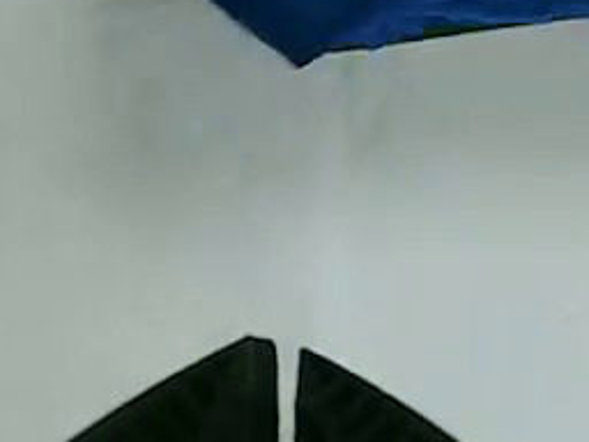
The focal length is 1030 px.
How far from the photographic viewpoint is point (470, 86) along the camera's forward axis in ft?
0.760

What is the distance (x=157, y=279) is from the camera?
236 mm

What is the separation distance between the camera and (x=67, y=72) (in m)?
0.231

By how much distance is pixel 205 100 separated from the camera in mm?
232

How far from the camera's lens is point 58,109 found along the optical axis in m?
0.232

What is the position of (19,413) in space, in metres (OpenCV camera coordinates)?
(-0.063, 0.044, 0.239)

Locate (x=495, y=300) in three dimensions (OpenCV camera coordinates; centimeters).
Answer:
(4.6, 1.8, 23.7)

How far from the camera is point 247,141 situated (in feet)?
0.764

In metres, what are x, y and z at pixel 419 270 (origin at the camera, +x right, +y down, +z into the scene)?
(0.029, 0.011, 0.236)

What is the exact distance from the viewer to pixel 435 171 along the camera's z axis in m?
0.234

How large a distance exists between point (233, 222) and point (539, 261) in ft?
0.232

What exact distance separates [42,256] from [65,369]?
0.026 m

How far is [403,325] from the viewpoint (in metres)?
0.238

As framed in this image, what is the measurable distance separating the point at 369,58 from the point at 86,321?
0.286 feet

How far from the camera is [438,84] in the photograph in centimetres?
23.1
